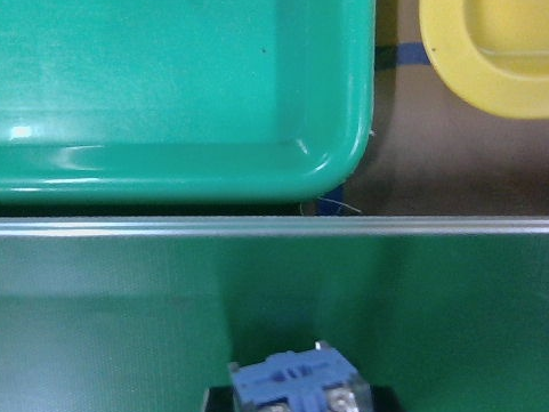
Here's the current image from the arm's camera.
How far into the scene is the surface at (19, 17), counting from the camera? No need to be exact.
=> Estimated at 21 cm.
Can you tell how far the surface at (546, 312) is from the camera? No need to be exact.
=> It's about 15 cm away.
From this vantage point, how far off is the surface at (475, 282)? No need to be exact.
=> 15 cm or so.
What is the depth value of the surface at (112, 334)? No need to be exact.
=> Looks like 15 cm.
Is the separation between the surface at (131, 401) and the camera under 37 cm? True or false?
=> true
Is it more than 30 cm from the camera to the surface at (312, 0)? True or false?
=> false
